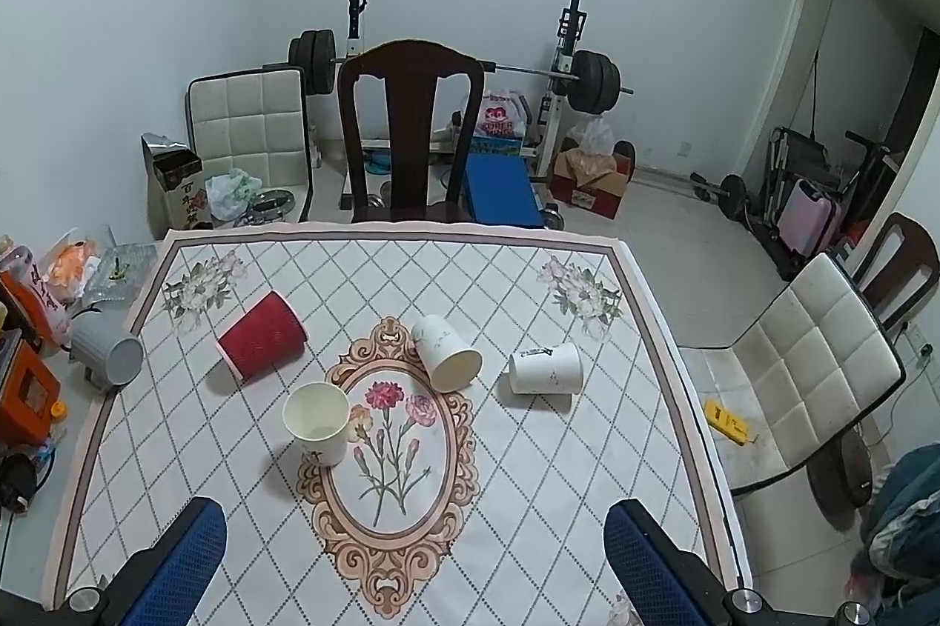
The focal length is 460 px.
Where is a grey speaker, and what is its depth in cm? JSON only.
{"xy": [108, 352], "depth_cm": 53.6}
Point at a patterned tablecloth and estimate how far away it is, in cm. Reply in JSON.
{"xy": [270, 565], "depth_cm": 46.4}
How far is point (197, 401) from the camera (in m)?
0.585
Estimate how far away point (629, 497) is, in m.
0.527
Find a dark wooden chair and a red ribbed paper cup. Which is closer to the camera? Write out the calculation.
Dark wooden chair: at (411, 128), depth ≈ 123.7 cm
Red ribbed paper cup: at (262, 335), depth ≈ 57.5 cm
Comparison: 57.5 < 123.7
Closer to the camera: red ribbed paper cup
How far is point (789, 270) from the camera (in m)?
2.003
